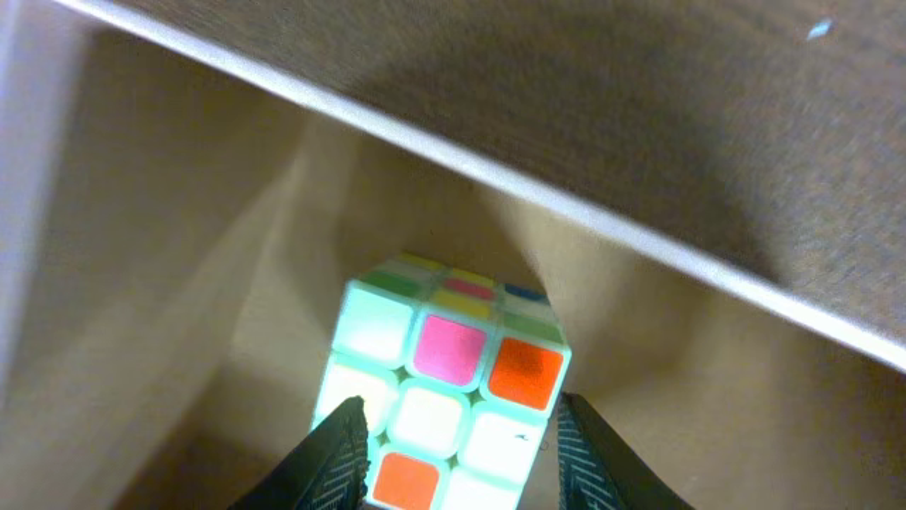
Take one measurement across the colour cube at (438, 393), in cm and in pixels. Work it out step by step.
Physical size ≈ 5.5 cm
Edges: (329, 361), (545, 425)
Size in the image = √((545 - 329)² + (425 - 361)²) = 225 px
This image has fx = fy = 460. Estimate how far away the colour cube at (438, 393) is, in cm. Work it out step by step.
Depth = focal length · physical size / size in the image = 460 · 5.5 / 225 = 11.2 cm
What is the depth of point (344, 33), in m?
0.16
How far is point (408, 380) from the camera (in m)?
0.11
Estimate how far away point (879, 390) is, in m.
0.16
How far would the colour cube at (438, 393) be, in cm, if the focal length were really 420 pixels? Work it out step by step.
Depth = focal length · physical size / size in the image = 420 · 5.5 / 225 = 10.3 cm
